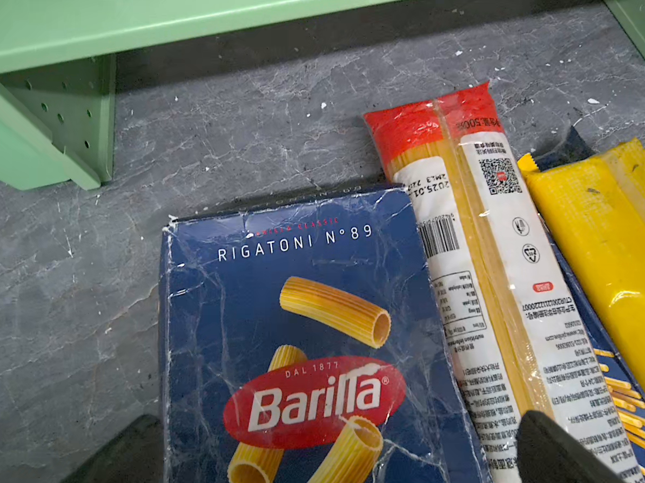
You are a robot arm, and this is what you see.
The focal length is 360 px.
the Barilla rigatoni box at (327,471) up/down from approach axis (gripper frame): down: 8 cm
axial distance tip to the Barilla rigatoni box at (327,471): 4 cm
